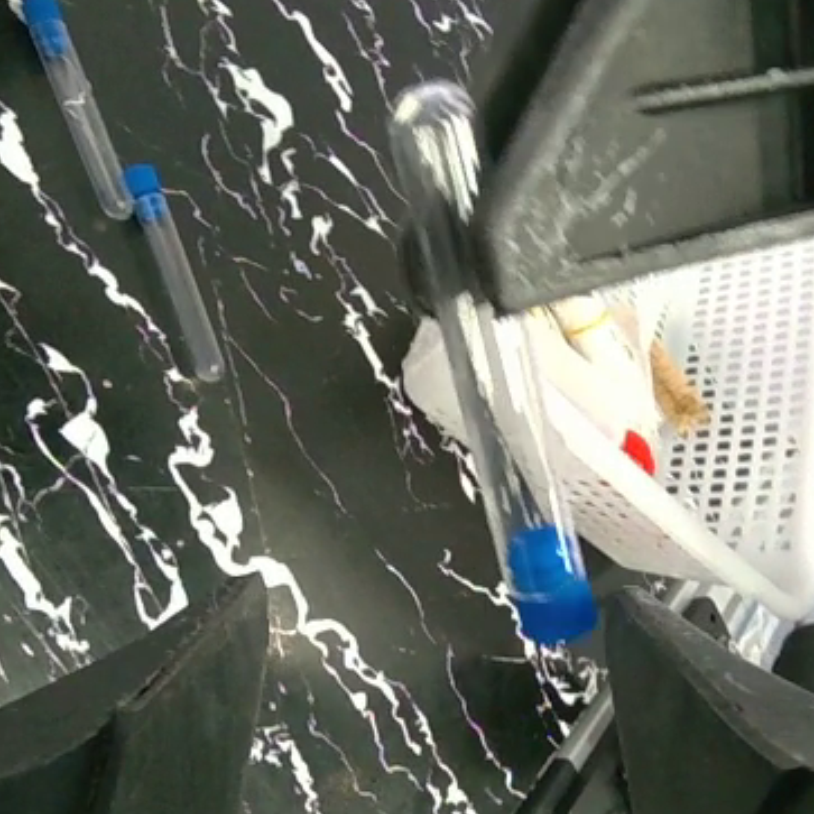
### What's the depth to the white basket at (734, 514)?
51.2 centimetres

### What's the depth to the blue cap at (555, 604)?
12.2 centimetres

### What's the depth to the tan bristle brush at (685, 409)?
54.9 centimetres

### Need to know how long the blue cap at (555, 604) is before moving on.
1.7 centimetres

### Next, the distance between the white basket at (734, 514) and the blue cap at (555, 604).
41.8 centimetres

